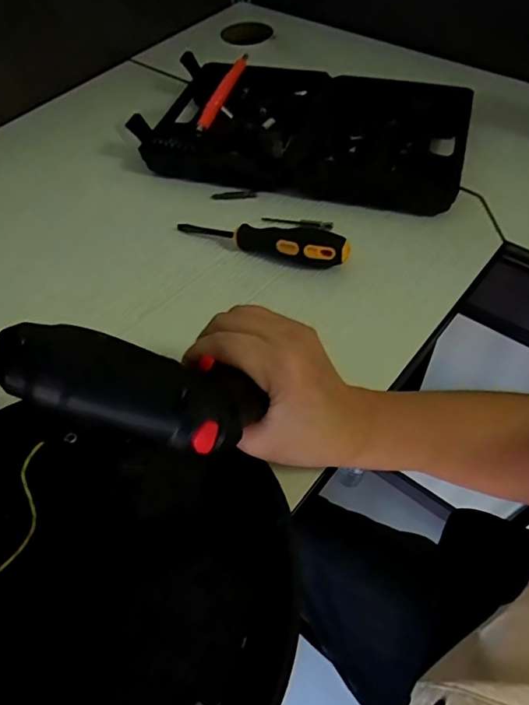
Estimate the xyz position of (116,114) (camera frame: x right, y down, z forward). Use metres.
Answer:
(-0.189, -0.304, 0.638)

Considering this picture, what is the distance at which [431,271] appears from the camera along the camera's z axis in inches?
17.64

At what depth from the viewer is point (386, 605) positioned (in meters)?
0.48

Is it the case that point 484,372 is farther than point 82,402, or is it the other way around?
point 484,372

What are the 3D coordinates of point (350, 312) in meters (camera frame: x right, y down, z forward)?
(0.078, -0.036, 0.440)

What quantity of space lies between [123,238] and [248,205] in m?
0.13

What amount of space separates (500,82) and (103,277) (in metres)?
0.55

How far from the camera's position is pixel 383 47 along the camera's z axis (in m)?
0.70

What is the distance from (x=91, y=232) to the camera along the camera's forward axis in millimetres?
515

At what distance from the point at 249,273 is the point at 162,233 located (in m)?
0.11

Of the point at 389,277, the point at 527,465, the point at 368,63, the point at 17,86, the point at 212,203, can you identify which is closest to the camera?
the point at 527,465

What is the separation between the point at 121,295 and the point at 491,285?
1.301ft

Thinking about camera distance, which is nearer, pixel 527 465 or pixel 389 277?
pixel 527 465

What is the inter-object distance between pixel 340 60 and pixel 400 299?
0.48 m

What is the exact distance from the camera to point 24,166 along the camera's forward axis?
0.59m

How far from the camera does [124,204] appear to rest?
52.9 centimetres

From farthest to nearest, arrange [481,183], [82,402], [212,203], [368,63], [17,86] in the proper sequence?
[17,86]
[368,63]
[481,183]
[212,203]
[82,402]

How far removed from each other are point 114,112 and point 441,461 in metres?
0.59

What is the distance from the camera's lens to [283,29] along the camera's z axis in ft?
2.49

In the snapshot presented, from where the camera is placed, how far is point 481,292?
1.831ft

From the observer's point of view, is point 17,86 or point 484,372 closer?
point 484,372

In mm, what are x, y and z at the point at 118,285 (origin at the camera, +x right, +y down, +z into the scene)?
(-136, -62, 459)

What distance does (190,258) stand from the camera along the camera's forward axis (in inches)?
18.68
